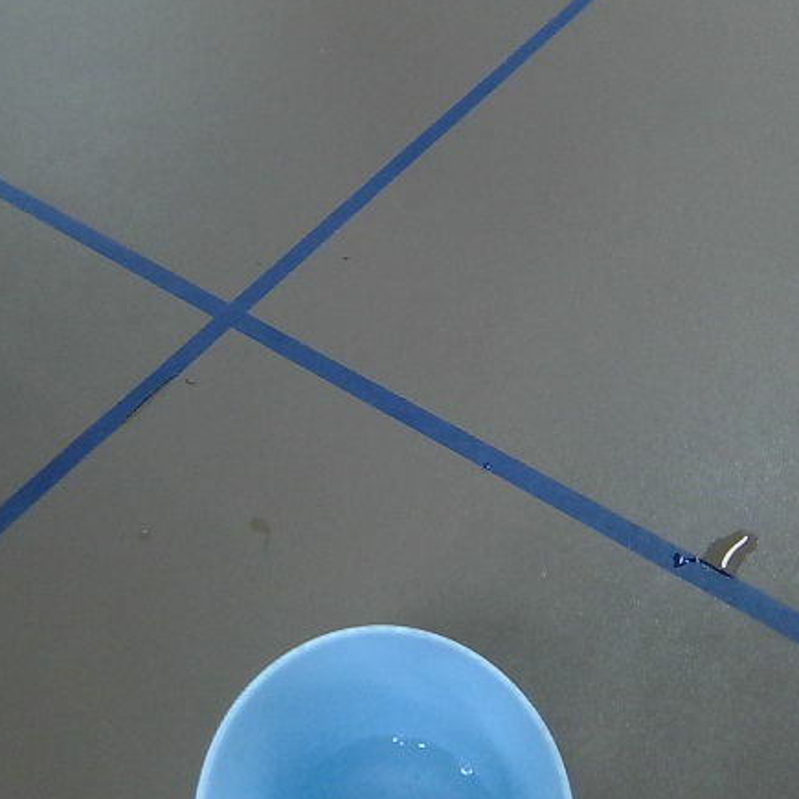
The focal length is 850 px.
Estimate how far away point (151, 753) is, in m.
0.264
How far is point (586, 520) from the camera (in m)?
0.300
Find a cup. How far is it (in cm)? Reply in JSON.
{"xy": [381, 741], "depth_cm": 23.6}
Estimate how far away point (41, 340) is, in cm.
37.4
